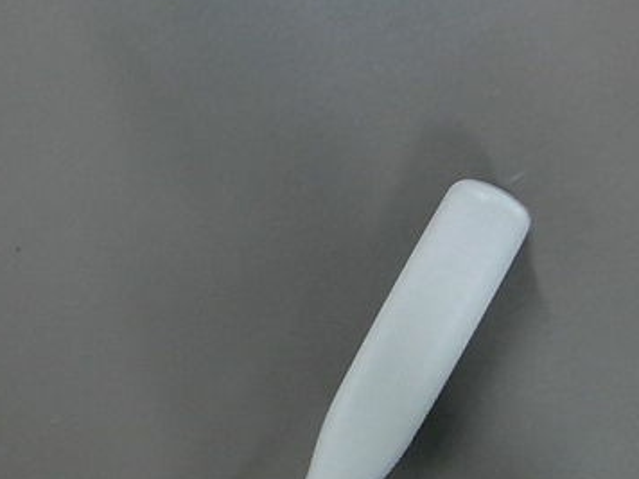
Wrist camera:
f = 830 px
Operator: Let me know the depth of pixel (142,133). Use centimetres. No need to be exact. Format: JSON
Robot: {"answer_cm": 44}
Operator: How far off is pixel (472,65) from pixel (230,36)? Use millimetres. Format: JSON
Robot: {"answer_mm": 126}
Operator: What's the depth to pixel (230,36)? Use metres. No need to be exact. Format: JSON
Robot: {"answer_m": 0.43}
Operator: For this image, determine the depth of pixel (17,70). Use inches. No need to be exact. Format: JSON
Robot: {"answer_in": 18}
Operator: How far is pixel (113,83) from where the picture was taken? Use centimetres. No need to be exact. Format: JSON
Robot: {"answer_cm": 44}
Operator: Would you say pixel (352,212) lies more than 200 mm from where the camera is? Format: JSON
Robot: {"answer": true}
